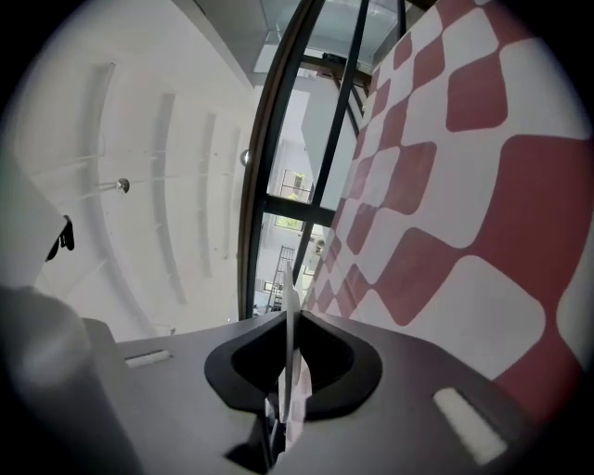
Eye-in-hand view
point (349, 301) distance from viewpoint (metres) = 0.192
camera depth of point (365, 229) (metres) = 0.197
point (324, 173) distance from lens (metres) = 0.401
